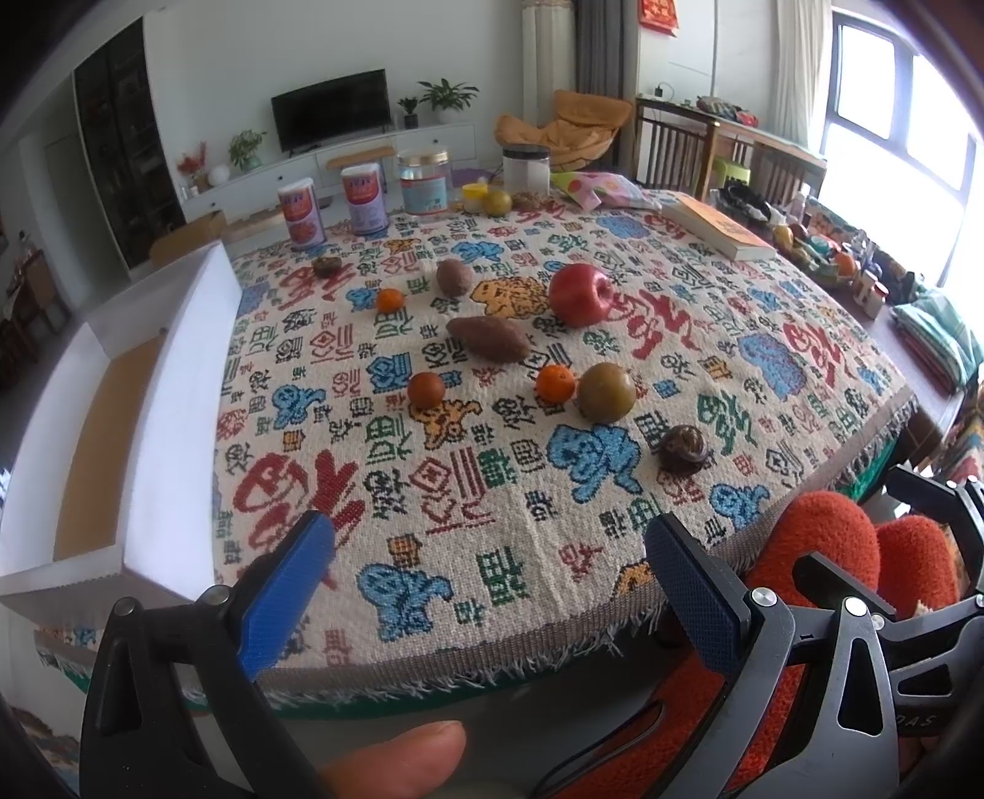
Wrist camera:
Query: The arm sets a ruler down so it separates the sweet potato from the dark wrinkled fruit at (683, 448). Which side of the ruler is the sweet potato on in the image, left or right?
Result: Left
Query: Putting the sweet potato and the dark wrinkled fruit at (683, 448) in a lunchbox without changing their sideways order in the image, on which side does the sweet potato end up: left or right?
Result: Left
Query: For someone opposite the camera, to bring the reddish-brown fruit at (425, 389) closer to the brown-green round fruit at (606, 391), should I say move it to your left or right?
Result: Left
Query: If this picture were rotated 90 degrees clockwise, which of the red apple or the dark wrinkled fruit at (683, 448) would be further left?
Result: The dark wrinkled fruit
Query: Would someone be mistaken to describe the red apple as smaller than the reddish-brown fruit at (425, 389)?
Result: Yes
